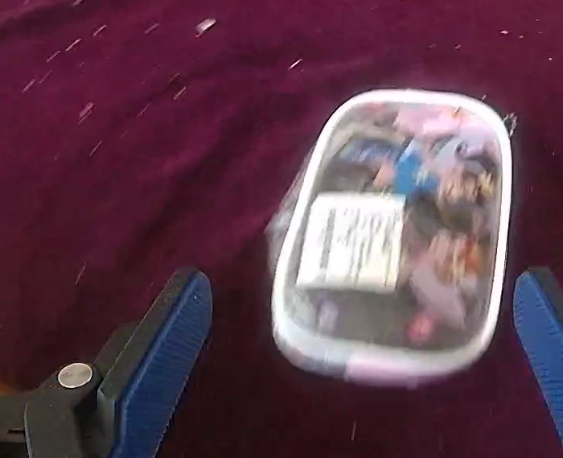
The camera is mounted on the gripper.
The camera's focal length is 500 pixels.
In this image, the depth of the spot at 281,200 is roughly 190 mm.
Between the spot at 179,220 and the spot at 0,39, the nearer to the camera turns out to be the spot at 179,220.
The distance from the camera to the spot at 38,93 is 225 mm.
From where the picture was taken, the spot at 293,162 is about 197 mm away.
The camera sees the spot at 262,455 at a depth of 152 mm.
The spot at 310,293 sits 153 mm from the camera.
